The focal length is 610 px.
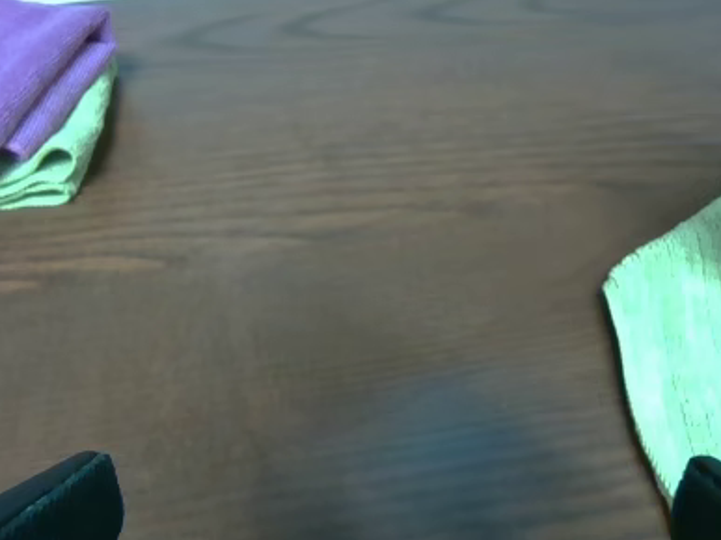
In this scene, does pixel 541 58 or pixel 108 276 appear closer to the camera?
pixel 108 276

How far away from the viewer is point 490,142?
373mm

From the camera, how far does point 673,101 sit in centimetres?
39.8

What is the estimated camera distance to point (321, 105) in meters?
0.412

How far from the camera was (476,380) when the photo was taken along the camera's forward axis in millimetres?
258

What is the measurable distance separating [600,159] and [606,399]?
0.169m

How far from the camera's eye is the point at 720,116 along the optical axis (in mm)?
383

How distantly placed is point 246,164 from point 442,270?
0.143 m

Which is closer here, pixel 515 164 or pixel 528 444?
pixel 528 444

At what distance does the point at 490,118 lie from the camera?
0.393 metres

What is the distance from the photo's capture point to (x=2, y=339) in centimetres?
28.7

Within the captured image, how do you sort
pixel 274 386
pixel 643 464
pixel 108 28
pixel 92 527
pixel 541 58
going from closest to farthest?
pixel 92 527, pixel 643 464, pixel 274 386, pixel 108 28, pixel 541 58

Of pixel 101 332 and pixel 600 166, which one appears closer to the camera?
pixel 101 332

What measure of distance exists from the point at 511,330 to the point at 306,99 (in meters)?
0.228

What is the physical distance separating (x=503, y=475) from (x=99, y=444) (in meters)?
0.161

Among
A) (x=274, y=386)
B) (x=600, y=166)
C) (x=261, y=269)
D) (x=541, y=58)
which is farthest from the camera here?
(x=541, y=58)

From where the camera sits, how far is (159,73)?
17.76 inches

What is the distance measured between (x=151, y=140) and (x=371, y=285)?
0.620 ft

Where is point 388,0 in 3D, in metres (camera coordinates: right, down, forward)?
(0.025, -0.231, 0.519)

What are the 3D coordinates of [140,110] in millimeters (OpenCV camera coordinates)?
(-148, -108, 416)

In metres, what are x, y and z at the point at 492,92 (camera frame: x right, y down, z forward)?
(0.092, -0.123, 0.414)

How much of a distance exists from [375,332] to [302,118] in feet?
0.604

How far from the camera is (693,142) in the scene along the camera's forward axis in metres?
0.366
